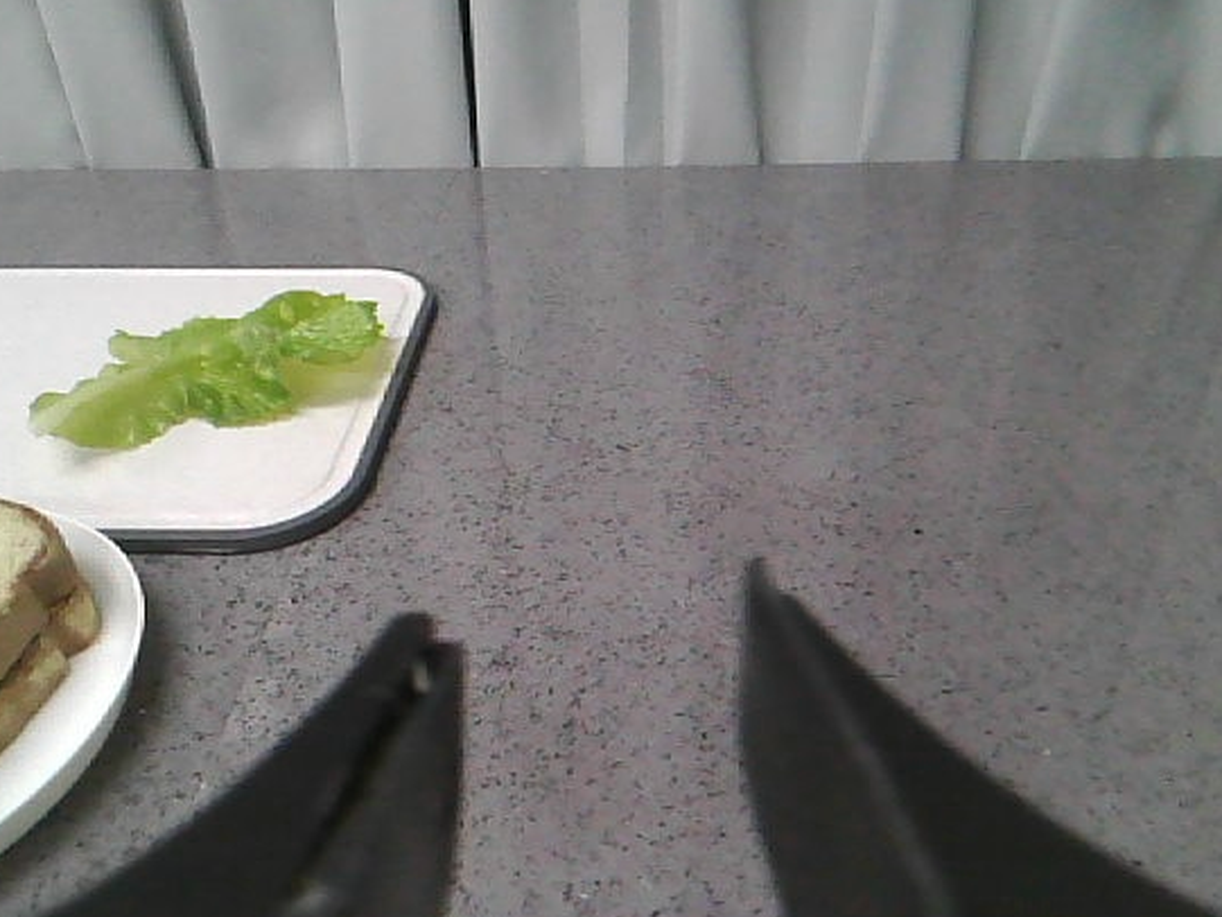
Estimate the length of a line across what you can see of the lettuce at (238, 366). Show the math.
Real size ~ 15.3 cm
Opposite edges: (31, 417), (385, 331)
Apparent size = sqrt((385 - 31)**2 + (417 - 331)**2) = 364 px
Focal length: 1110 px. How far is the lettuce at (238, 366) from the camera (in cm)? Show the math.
Depth = focal length * real size / apparent size = 1110 * 15.3 / 364 = 46.7 cm
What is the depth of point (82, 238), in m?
0.70
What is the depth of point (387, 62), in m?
0.76
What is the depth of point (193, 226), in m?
0.71
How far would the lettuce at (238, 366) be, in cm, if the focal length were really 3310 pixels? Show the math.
Depth = focal length * real size / apparent size = 3310 * 15.3 / 364 = 139.1 cm
